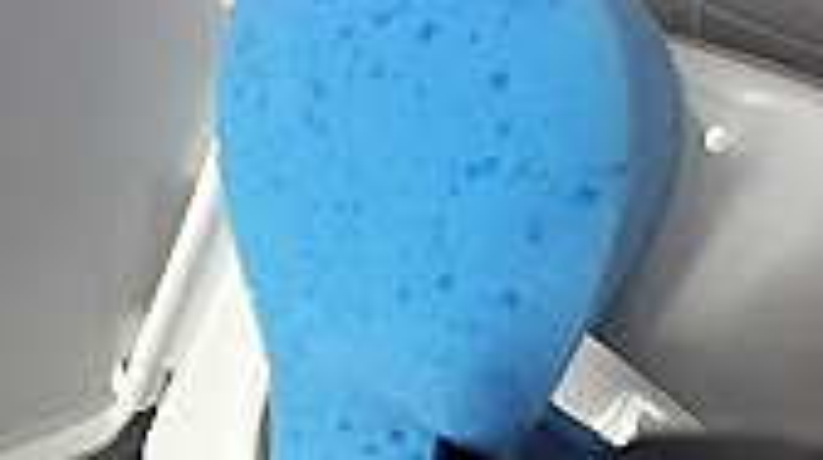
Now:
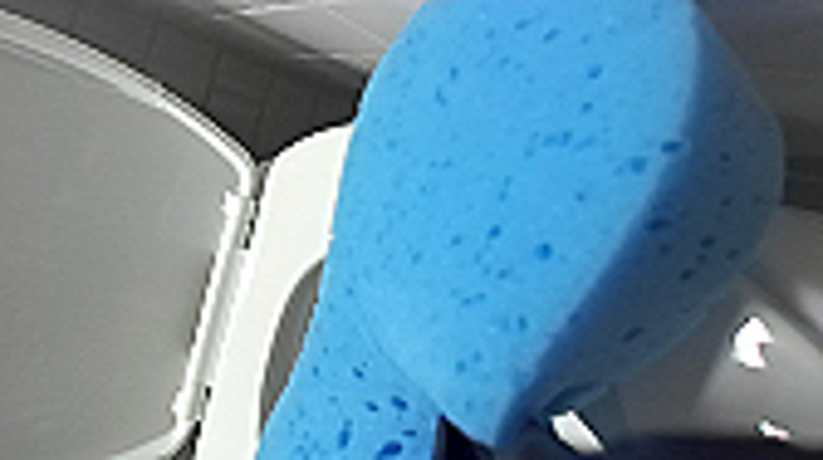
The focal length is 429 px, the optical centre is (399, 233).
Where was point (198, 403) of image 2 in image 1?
[154, 390]
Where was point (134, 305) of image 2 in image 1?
[41, 254]
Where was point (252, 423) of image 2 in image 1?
[245, 441]
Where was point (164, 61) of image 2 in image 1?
out of view
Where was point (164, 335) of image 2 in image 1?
[97, 296]
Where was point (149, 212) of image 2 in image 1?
[64, 94]
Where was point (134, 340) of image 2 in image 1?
[44, 303]
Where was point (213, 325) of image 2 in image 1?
[184, 293]
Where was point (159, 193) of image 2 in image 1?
[85, 56]
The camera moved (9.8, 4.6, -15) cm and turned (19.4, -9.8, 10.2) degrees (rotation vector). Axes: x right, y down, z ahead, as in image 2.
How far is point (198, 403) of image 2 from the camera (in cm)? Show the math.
In image 1: (154, 390)
Lens distortion: small
Corrected for the turn = (154, 390) rotated by (-19.4, 9.8, -10.2) degrees = (250, 607)
Parallax in y = 607 − 403 = 204 px
Pixels from centre = 607 − 233 = 374 px
Depth = (focal length × move down − pixels from centre × move ahead) ÷ parallax = (429 × 4.6 − 374 × (-15)) ÷ 204 = (1973.4 − (-5610)) ÷ 204 = 7583.4 ÷ 204 = 37.2 cm
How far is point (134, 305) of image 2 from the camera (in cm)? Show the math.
In image 1: (41, 254)
Lens distortion: small
Corrected for the turn = (41, 254) rotated by (-19.4, 9.8, -10.2) degrees = (145, 453)
Parallax in y = 453 − 305 = 148 px
Pixels from centre = 453 − 233 = 220 px
Depth = (focal length × move down − pixels from centre × move ahead) ÷ parallax = (429 × 4.6 − 220 × (-15)) ÷ 148 = (1973.4 − (-3300)) ÷ 148 = 5273.4 ÷ 148 = 35.6 cm
